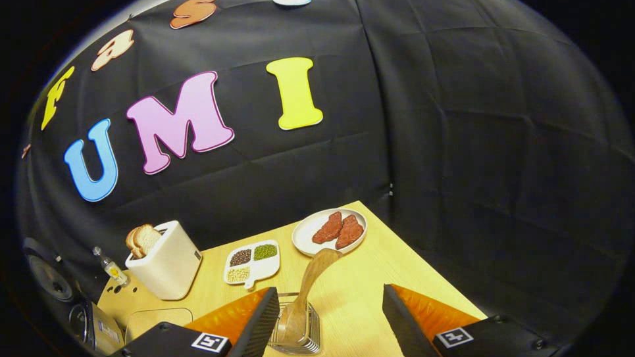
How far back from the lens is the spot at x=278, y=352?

22.6 cm.

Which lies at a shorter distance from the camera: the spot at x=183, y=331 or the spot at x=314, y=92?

The spot at x=183, y=331.

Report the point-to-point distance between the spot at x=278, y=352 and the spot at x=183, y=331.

29.5 cm.

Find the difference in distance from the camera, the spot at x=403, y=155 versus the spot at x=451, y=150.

21.4 cm.

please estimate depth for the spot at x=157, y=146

56.7 cm.

